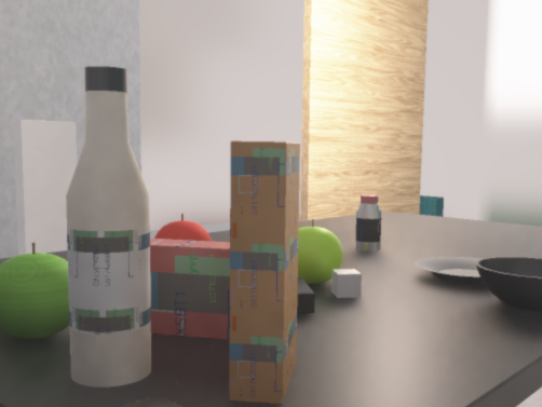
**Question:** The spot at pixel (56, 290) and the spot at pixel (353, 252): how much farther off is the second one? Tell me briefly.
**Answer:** By about 501 mm.

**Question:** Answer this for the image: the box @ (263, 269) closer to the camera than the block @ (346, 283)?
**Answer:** Yes.

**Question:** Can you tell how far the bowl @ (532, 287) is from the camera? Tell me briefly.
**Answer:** Roughly 650 mm from the viewpoint.

